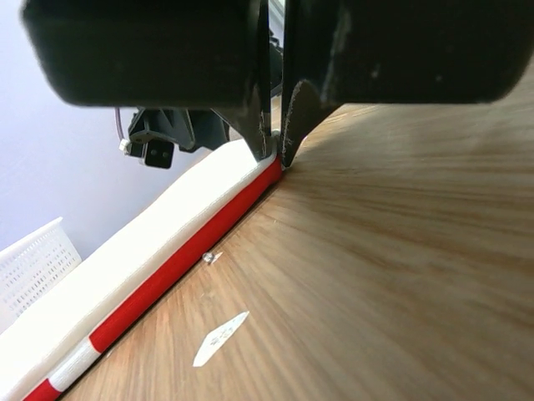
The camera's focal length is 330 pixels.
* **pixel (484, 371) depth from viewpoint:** 1.3in
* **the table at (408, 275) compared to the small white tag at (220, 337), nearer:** the table
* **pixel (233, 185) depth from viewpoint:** 5.4in
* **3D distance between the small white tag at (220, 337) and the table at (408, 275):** 1.8in
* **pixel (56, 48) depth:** 1.2in
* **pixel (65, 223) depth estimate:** 30.0in
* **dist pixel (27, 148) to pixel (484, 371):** 35.5in
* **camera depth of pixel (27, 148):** 28.7in
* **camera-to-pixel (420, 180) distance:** 2.6in
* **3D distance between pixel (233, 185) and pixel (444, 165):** 3.5in
